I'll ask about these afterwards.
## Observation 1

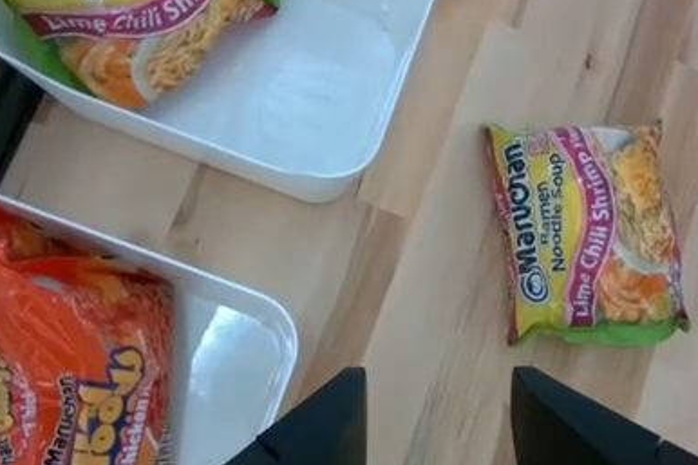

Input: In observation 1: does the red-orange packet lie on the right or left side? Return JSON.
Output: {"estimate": "left"}
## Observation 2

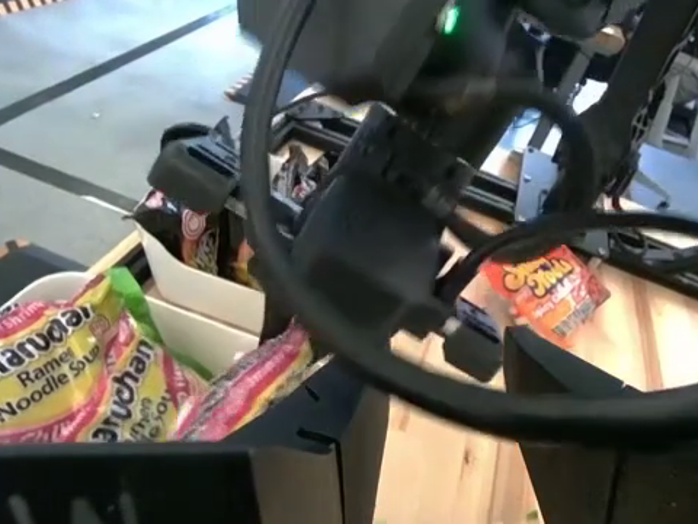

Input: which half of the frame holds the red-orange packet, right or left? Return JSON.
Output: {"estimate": "right"}
